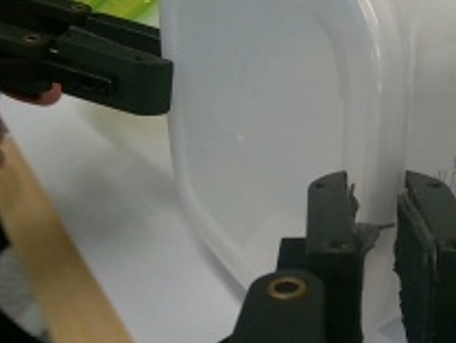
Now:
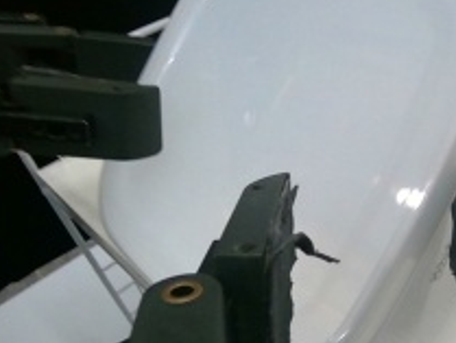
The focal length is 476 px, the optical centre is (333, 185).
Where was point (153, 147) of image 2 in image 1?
moved
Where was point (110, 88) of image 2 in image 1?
moved
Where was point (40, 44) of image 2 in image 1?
moved
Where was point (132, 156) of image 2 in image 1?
moved
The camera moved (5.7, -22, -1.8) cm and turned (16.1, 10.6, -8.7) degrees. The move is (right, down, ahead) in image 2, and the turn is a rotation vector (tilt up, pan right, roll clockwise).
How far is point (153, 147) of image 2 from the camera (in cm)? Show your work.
In image 1: it moved, so can't triangulate
Depth by eye ≈ 15.5 cm
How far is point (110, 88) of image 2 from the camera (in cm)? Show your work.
In image 1: it moved, so can't triangulate
Depth by eye ≈ 14.1 cm
